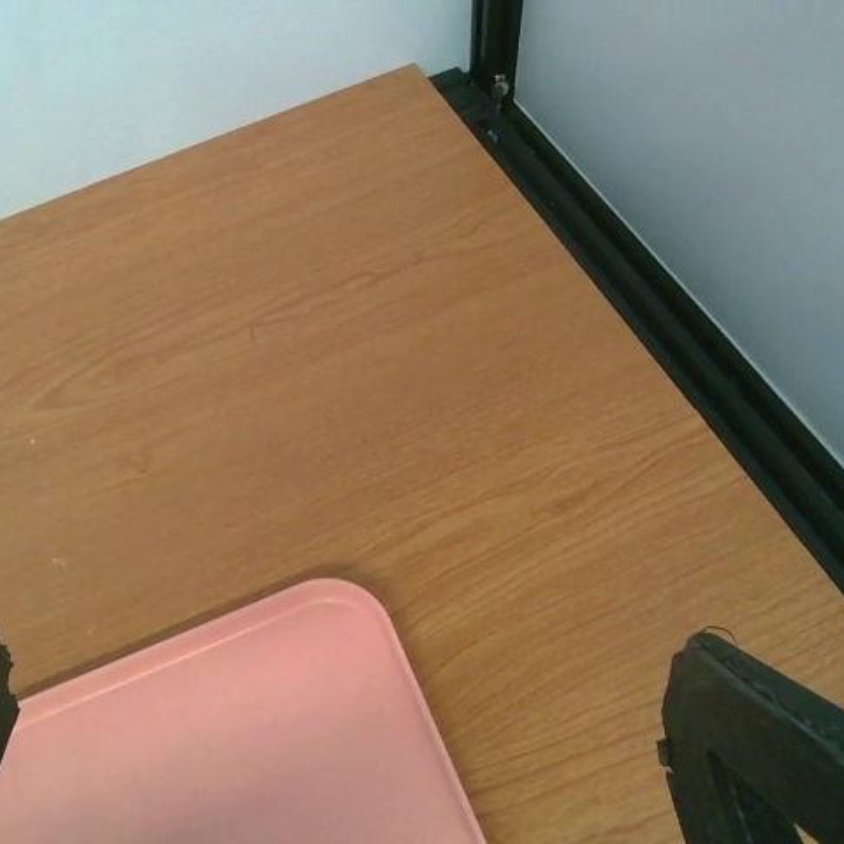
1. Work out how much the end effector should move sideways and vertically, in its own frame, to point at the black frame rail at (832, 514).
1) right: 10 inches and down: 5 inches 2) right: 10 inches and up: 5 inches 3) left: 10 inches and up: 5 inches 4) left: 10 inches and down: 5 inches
1) right: 10 inches and down: 5 inches
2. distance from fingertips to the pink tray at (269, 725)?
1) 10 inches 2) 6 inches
1) 10 inches
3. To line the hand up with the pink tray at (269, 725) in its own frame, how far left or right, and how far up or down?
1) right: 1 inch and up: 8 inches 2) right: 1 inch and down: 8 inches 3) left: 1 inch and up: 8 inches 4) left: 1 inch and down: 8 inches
4) left: 1 inch and down: 8 inches
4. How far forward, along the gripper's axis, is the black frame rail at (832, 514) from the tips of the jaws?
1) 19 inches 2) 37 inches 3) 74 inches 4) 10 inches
4) 10 inches
